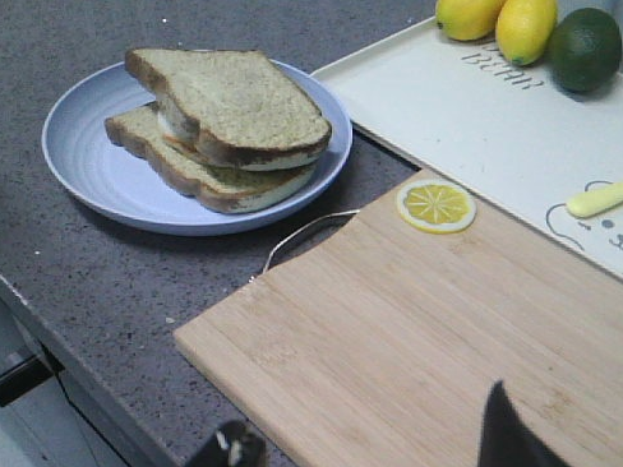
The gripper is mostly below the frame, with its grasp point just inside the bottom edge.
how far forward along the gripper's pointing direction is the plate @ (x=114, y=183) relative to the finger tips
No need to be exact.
36 centimeters more.
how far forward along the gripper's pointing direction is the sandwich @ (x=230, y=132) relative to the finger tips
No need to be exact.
33 centimeters more.
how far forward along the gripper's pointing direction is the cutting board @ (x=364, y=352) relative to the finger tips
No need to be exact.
23 centimeters more.
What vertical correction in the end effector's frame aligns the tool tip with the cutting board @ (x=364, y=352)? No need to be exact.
Go 9 centimeters down.
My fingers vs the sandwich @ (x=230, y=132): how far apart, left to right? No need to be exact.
9 centimeters left.
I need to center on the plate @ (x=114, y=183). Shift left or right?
My answer: left.
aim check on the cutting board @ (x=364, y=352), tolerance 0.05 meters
no
